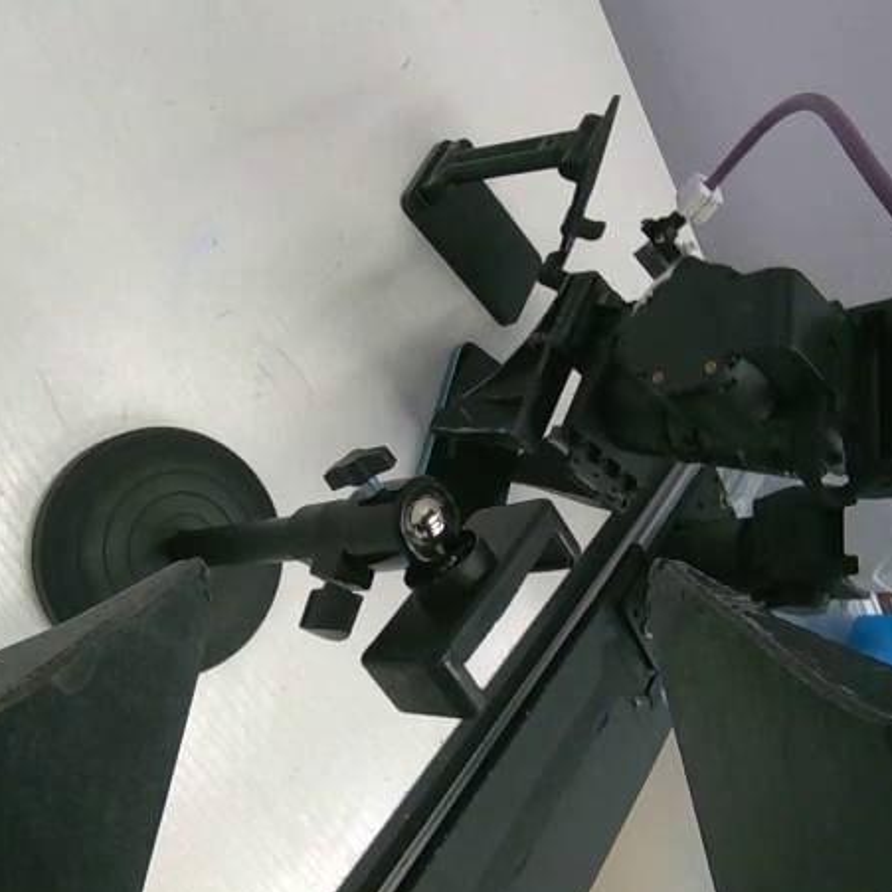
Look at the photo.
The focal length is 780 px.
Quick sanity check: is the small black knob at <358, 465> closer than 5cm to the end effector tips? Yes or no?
no

